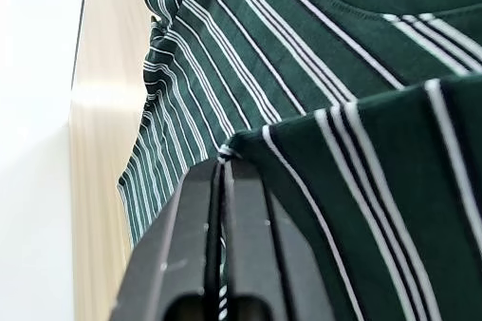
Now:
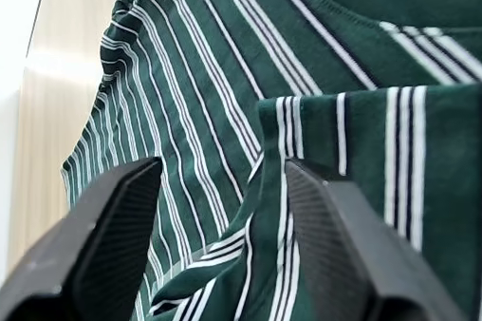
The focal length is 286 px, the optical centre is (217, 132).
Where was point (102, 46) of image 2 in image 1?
[144, 69]
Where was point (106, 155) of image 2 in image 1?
[157, 166]
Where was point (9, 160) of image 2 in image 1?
[66, 186]
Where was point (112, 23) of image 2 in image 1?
[151, 48]
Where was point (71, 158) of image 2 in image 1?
[125, 173]
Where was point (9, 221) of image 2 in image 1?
[72, 242]
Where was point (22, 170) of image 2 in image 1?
[79, 193]
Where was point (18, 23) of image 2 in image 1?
[62, 62]
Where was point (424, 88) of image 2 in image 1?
moved
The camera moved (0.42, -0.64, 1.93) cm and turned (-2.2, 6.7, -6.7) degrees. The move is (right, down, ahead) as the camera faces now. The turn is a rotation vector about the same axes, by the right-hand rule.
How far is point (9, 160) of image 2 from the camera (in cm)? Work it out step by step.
In image 1: (66, 186)
Lens distortion: small
With the camera's turn undone = (66, 186) rotated by (2.2, -6.7, 6.7) degrees = (16, 157)
Shift in x = 16 - 9 = 7 px, too small to triangulate
Depth by eye ≈ 69.9 cm
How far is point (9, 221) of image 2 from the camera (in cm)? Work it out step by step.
In image 1: (72, 242)
Lens distortion: small
With the camera's turn undone = (72, 242) rotated by (2.2, -6.7, 6.7) degrees = (17, 216)
Shift in x = 17 - 9 = 8 px, too small to triangulate
Depth by eye ≈ 64.8 cm
